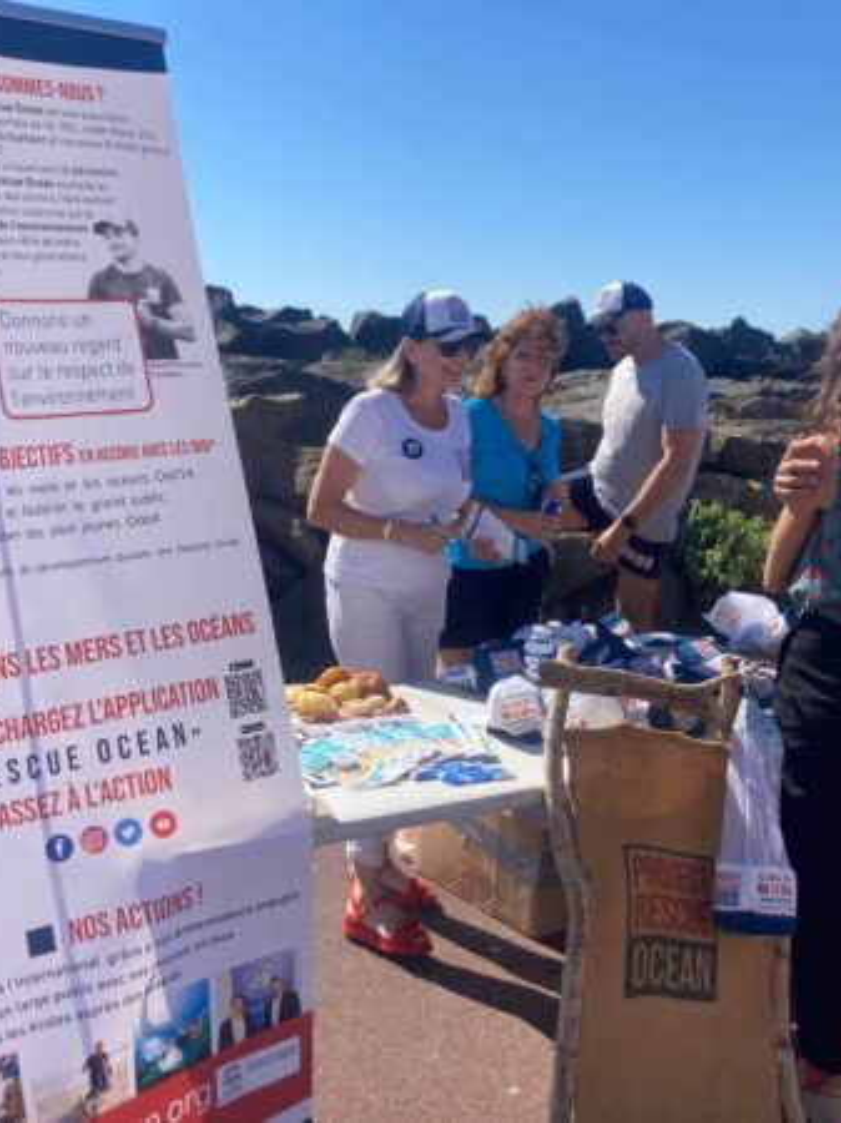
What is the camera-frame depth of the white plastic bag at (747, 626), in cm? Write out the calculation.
Edge pixels: (706, 621), (787, 621)
True size across the view ~ 24.6 cm
Size in the image = 787 - 706 = 81 px
Focal length ~ 1190 px
Depth = focal length * true size / size in the image = 1190 * 24.6 / 81 = 361.4 cm
